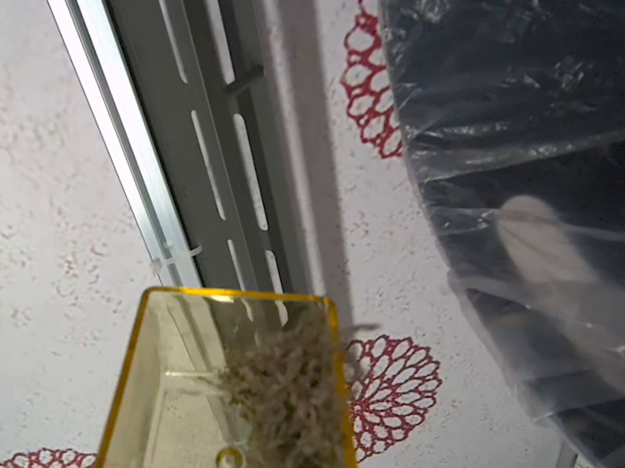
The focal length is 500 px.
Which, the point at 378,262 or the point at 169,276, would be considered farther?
the point at 378,262

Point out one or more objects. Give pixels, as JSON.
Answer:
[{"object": "clear yellow tray", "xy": [176, 431]}, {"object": "shavings", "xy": [292, 439]}]

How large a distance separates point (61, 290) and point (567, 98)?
35.1cm

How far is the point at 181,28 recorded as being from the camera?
201 millimetres

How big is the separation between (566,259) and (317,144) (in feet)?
0.802

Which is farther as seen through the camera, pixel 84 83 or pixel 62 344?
pixel 62 344

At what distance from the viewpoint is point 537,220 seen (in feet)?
0.659

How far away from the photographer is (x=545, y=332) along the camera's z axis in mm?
188

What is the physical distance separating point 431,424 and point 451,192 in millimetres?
522

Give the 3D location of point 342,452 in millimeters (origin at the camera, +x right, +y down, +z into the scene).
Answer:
(5, 39, 96)

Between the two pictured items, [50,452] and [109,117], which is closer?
[109,117]

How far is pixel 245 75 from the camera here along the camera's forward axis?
0.241 meters

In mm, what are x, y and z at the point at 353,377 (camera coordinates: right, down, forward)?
(41, 151, 569)

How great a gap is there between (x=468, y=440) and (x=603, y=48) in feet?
1.980

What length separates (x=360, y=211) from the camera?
459 mm

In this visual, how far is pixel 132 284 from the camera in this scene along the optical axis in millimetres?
399

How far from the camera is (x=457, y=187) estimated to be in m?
0.213

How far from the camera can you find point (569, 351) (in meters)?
0.183
